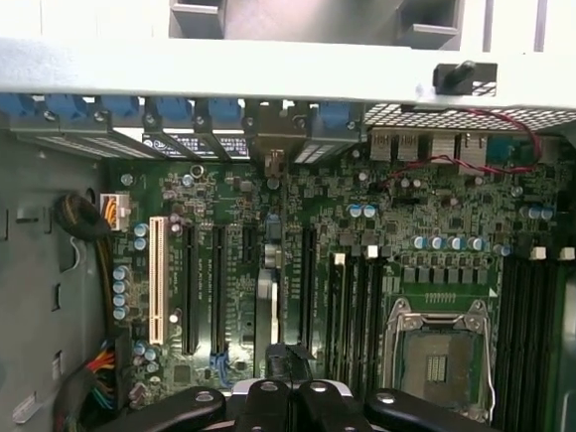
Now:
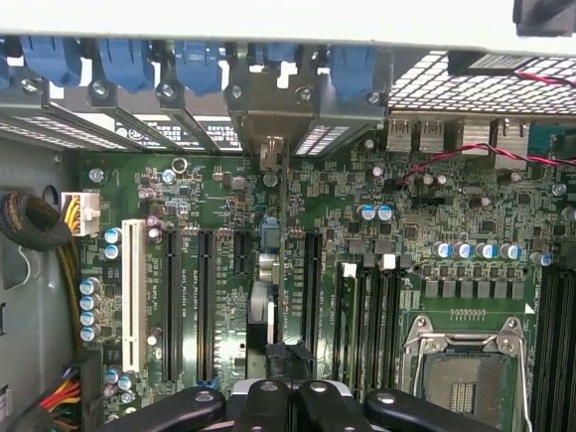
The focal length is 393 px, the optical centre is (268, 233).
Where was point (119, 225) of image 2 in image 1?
[146, 222]
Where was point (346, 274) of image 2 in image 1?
[336, 262]
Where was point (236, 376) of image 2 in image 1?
[245, 350]
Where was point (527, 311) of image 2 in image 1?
[491, 294]
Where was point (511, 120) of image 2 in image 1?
[472, 135]
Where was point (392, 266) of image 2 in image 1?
[375, 255]
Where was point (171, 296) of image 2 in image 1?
[190, 281]
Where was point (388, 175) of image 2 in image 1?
[372, 179]
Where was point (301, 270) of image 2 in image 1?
[299, 259]
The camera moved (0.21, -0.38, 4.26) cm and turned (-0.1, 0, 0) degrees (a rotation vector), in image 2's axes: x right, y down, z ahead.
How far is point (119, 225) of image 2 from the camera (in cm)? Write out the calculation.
In image 1: (146, 222)
Lens distortion: small
Without the rotation = (146, 222) rotated by (0.1, 0, 0) degrees = (146, 221)
Parallax in x = 146 - 119 = 27 px
Pixels from centre = 146 - 268 = -122 px
Depth = (focal length × move right - pixels from centre × move ahead) / parallax = (393 × 0.21 - (-122) × 4.26) / 27 = (82.53 - (-519.72)) / 27 = 602.25 / 27 = 22.3 cm
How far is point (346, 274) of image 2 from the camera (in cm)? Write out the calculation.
In image 1: (336, 262)
Lens distortion: small
Without the rotation = (336, 262) rotated by (0.1, 0, 0) degrees = (336, 261)
Parallax in y = 261 - 274 = -13 px
Pixels from centre = 261 - 233 = 28 px
Depth = (focal length × move down - pixels from centre × move ahead) / parallax = (393 × (-0.38) - 28 × 4.26) / (-13) = (-149.34 - 119.28) / (-13) = -268.62 / (-13) = 20.7 cm
